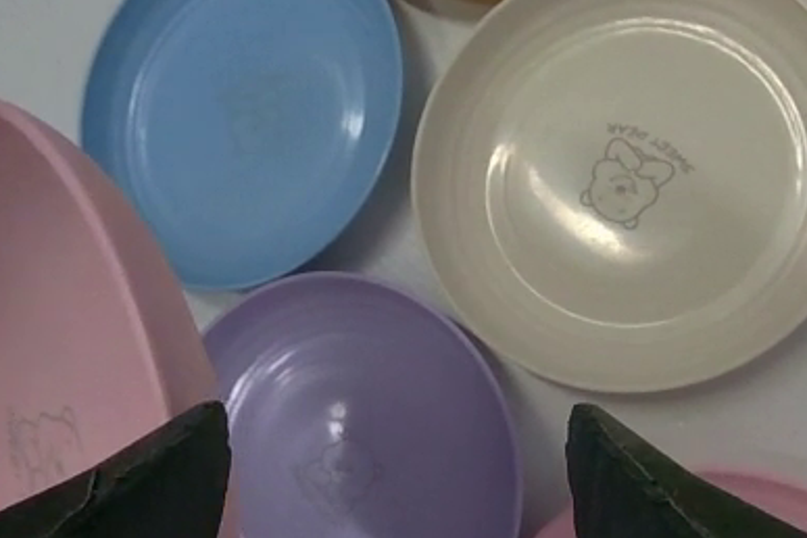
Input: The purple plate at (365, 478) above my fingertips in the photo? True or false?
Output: false
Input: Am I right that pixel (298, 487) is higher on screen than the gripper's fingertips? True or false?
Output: false
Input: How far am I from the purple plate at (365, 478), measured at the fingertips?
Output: 272 millimeters
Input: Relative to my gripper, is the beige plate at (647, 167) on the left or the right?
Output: right
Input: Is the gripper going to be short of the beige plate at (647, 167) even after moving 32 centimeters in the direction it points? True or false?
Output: false
